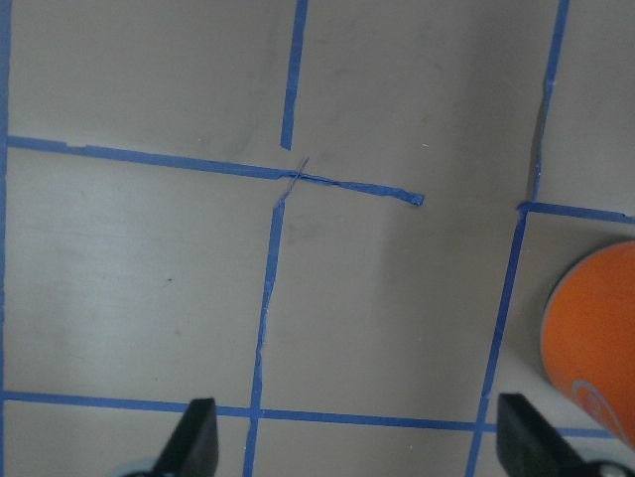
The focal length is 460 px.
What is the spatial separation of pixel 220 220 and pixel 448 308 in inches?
9.55

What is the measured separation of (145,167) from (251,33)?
15.2 centimetres

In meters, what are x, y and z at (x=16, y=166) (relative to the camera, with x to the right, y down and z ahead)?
(-0.271, -0.061, 0.403)

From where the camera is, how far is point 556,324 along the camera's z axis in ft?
1.459

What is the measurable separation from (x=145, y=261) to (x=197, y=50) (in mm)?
197

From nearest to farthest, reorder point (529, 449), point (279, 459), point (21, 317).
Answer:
1. point (529, 449)
2. point (21, 317)
3. point (279, 459)

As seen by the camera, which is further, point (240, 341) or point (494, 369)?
point (494, 369)

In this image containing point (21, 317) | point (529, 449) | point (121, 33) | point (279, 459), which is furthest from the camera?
point (279, 459)

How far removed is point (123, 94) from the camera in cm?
40.0

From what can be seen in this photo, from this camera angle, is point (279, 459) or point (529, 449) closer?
point (529, 449)

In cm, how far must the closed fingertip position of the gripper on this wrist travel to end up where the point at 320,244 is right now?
28.6

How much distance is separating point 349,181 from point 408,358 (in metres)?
0.192

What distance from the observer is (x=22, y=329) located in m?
0.432

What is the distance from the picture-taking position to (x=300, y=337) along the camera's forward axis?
45.6 cm

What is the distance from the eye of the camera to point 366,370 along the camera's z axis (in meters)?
0.469

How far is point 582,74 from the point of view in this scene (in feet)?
1.417

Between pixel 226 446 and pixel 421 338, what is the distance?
22.9 cm

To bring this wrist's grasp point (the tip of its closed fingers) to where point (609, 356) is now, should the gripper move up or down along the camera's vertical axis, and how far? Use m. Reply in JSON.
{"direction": "down", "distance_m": 0.037}

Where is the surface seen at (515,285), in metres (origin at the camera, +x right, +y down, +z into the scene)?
(0.195, 0.051, 0.466)

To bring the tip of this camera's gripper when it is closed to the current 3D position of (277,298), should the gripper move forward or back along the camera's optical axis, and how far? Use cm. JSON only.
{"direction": "forward", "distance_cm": 28.8}

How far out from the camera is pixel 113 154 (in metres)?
0.409

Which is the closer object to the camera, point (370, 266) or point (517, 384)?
point (370, 266)

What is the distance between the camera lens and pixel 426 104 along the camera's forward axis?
1.395ft

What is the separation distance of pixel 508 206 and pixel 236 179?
0.264 meters

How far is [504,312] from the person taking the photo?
0.471m

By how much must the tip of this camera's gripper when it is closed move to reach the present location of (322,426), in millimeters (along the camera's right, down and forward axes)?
(-11, 139, 317)

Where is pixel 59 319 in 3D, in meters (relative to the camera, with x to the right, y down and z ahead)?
(-0.250, 0.080, 0.433)
